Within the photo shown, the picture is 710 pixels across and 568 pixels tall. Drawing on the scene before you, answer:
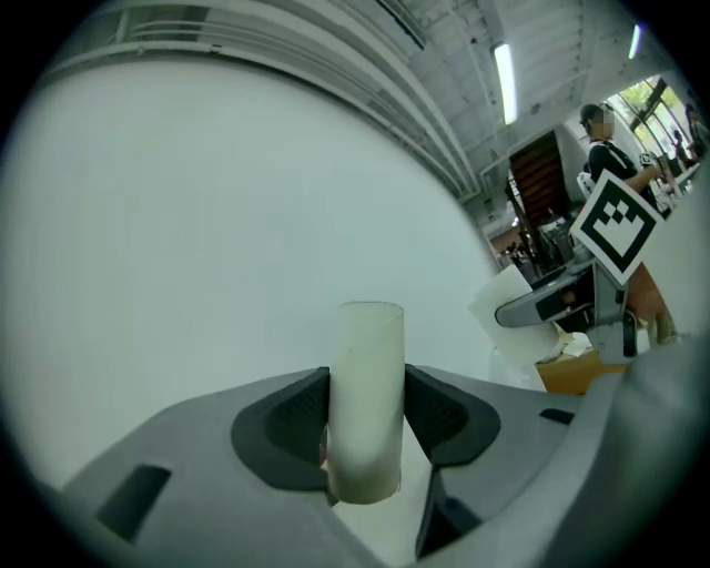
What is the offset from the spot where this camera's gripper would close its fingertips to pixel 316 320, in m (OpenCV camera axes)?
(-0.068, 0.000, 0.130)

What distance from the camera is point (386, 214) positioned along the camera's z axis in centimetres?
52.0

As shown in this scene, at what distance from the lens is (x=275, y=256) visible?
235 millimetres

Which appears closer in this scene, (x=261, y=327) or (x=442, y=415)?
(x=442, y=415)

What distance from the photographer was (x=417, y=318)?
0.41 m

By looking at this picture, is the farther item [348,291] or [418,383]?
[348,291]

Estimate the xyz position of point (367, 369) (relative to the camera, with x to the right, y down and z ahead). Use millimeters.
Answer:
(6, 53, 96)

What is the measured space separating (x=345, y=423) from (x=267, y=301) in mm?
174

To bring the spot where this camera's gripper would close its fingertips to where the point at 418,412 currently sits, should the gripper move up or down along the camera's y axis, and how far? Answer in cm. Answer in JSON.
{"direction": "down", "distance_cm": 2.8}

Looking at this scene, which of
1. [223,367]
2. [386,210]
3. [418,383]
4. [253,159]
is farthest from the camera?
[386,210]

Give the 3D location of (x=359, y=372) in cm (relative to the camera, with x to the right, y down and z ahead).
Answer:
(0.2, 5.4, 9.6)

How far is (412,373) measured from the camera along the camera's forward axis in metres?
0.10

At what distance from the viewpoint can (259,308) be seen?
195mm

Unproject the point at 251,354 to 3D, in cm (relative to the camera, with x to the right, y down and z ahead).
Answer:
(-12.5, 8.3, 17.0)

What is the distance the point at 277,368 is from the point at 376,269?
27.7 cm

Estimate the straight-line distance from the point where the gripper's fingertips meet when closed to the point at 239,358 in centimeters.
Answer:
15.5

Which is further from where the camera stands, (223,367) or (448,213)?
(448,213)

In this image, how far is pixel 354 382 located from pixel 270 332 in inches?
5.75

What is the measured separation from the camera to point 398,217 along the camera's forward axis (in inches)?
22.52

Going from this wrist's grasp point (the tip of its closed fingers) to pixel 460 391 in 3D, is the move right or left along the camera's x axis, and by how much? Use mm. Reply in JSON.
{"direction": "right", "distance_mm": 43}

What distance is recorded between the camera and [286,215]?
27.6 cm

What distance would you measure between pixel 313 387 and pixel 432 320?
1.437 feet

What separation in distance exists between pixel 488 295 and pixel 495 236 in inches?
259.28

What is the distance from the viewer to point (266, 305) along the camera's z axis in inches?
7.98

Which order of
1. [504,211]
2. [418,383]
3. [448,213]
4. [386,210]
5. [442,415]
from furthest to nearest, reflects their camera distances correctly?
[504,211]
[448,213]
[386,210]
[418,383]
[442,415]

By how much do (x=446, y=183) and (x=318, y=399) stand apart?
10.469ft

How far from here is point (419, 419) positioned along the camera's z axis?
0.279ft
